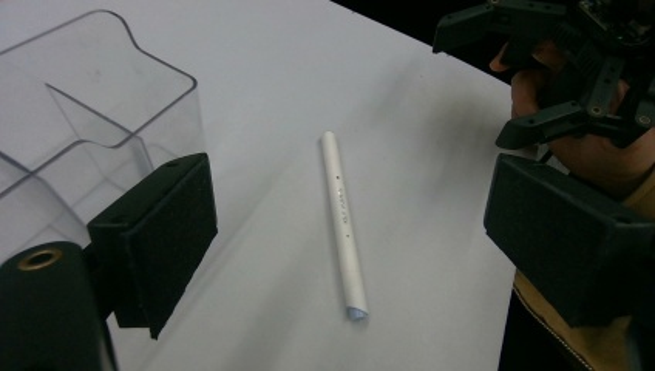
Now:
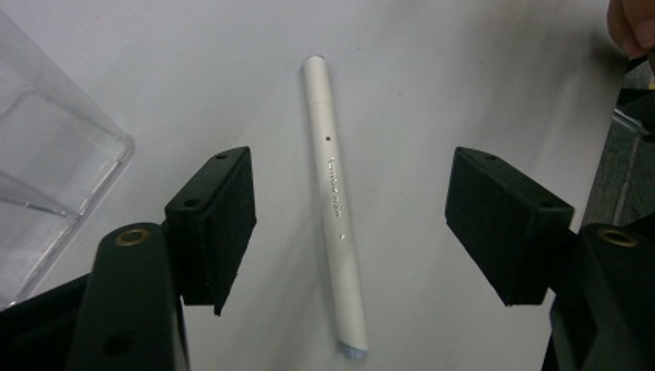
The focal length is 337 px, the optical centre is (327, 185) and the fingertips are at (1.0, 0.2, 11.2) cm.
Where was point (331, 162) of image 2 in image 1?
[339, 191]
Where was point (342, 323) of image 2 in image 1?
[347, 293]
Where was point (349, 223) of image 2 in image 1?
[353, 230]
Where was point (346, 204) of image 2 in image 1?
[351, 219]
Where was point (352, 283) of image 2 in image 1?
[355, 266]
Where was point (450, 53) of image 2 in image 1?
[415, 136]
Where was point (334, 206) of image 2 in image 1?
[342, 217]
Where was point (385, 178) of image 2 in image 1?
[376, 207]
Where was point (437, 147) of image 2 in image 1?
[410, 191]
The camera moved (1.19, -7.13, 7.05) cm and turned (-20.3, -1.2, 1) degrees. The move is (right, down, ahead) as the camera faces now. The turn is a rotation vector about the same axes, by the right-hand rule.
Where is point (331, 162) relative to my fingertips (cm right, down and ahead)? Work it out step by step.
Match in image 1: (339, 191)
Lens distortion: small
Corrected for the turn = (339, 191) rotated by (20.3, 1.2, -1) degrees = (346, 67)
Disparity in y = 67 - 162 = -95 px
Pixels from centre = 67 - 185 = -118 px
Depth = (focal length * move down - pixels from centre * move ahead) / disparity = (337 * (-7.13) - (-118) * 7.05) / (-95) = (-2402.81 - (-831.9)) / (-95) = -1570.91 / (-95) = 16.5 cm
Right of the camera = (x - centre x) * depth / focal length = (331 - 327) * 16.5 / 337 = 0.2 cm
Down from the camera = (y - centre y) * depth / focal length = (162 - 185) * 16.5 / 337 = -1.1 cm
Offset = (right, down, depth) - fingertips = (0.2, -1.1, 16.5) - (1.0, 0.2, 11.2) = (-0.8, -1.3, 5.3) cm
Between the fingers? no
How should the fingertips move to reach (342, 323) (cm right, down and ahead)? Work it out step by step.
Match in image 1: (347, 293)
Lens distortion: small
Corrected for the turn = (347, 293) rotated by (20.3, 1.2, -1) degrees = (354, 170)
Disparity in y = 170 - 323 = -153 px
Pixels from centre = 170 - 185 = -15 px
Depth = (focal length * move down - pixels from centre * move ahead) / disparity = (337 * (-7.13) - (-15) * 7.05) / (-153) = (-2402.81 - (-105.75)) / (-153) = -2297.06 / (-153) = 15.0 cm
Right of the camera = (x - centre x) * depth / focal length = (342 - 327) * 15.0 / 337 = 0.7 cm
Down from the camera = (y - centre y) * depth / focal length = (323 - 185) * 15.0 / 337 = 6.1 cm
Offset = (right, down, depth) - fingertips = (0.7, 6.1, 15.0) - (1.0, 0.2, 11.2) = (-0.3, 5.9, 3.8) cm
Between the fingers? no
